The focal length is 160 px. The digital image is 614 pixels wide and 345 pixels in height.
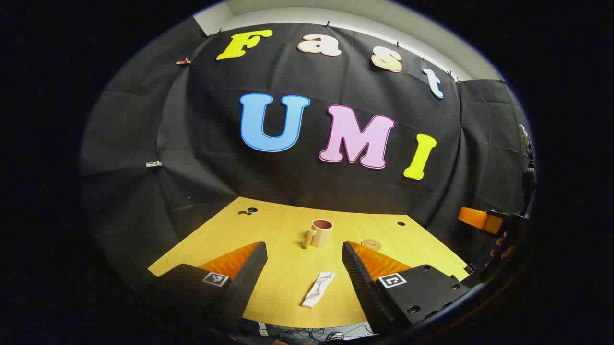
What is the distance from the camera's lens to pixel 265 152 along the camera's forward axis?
2.357ft

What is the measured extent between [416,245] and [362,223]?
0.32m

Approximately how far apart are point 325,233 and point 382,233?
34.2 centimetres

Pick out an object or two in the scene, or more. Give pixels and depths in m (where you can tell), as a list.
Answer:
- coaster (371,245)
- desktop (283,225): 0.622 m
- cup (320,232): 0.495 m
- toothpaste (317,289): 0.294 m

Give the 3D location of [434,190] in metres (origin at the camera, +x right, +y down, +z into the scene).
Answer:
(0.852, 0.107, 0.754)

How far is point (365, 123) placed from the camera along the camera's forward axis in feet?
2.12

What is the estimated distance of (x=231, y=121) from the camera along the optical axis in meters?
0.65

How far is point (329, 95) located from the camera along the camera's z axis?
618 mm

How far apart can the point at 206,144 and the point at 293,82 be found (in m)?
0.57

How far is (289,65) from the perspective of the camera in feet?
1.84

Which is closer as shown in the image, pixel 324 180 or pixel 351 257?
pixel 351 257

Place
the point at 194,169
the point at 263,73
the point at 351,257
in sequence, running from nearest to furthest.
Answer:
the point at 351,257, the point at 263,73, the point at 194,169

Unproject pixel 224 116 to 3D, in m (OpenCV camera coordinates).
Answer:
(-0.416, -0.345, 0.641)

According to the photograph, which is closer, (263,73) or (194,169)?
(263,73)

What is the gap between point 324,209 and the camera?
0.82 m

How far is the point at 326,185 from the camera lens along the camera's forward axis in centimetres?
77.0

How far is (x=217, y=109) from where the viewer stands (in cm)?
62.3

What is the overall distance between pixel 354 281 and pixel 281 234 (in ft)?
1.68
